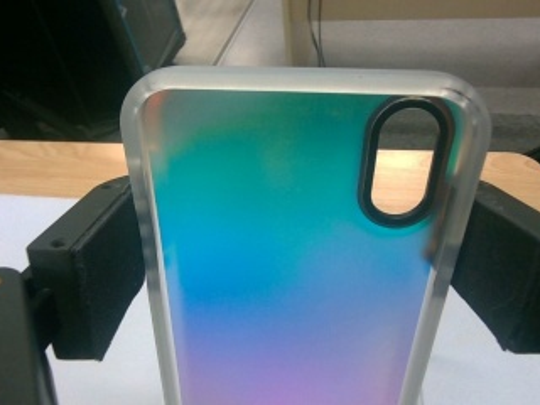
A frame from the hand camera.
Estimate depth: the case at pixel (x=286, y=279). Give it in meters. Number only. 0.09
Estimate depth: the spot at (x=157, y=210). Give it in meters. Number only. 0.08
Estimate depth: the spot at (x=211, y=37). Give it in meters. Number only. 2.07
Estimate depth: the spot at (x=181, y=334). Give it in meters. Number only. 0.09
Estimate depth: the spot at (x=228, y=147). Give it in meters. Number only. 0.07
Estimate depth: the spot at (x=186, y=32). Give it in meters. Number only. 2.15
